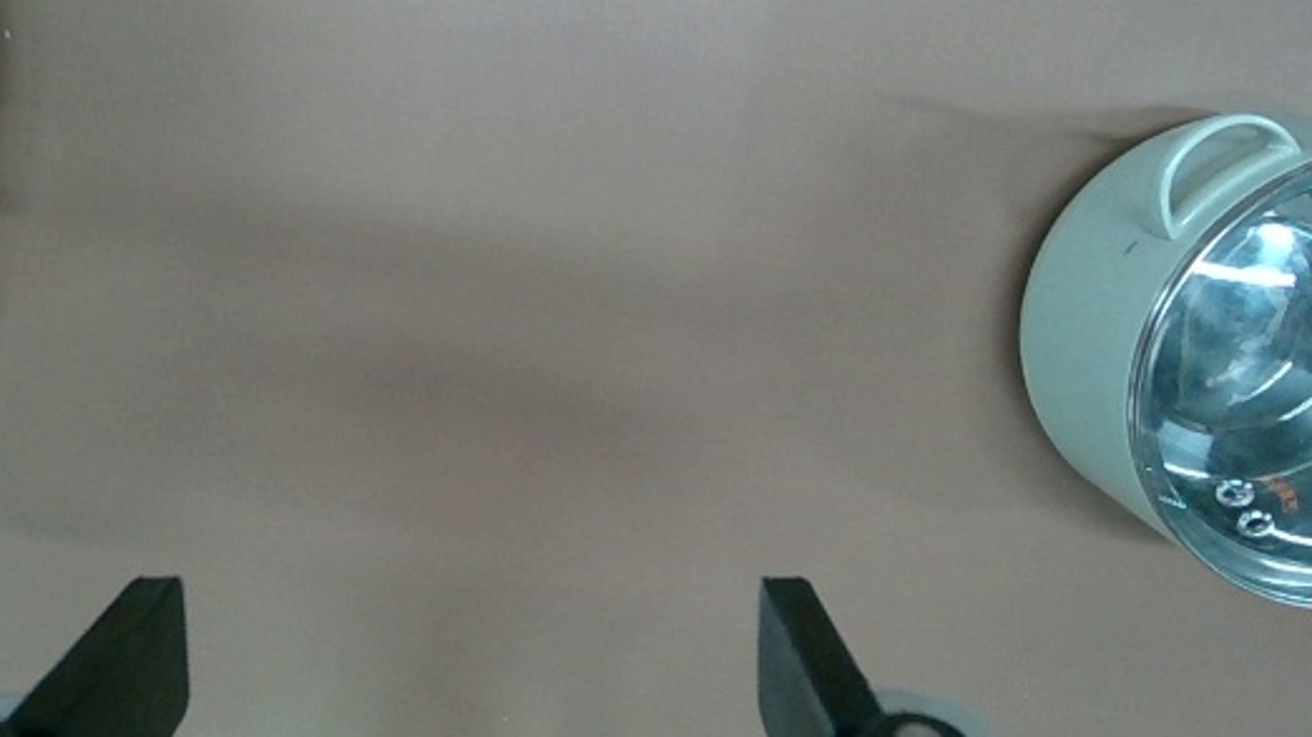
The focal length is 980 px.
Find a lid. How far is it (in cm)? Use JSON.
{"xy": [1235, 368], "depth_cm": 53.1}
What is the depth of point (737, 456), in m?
0.617
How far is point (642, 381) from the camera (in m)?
0.608
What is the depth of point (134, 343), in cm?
60.3
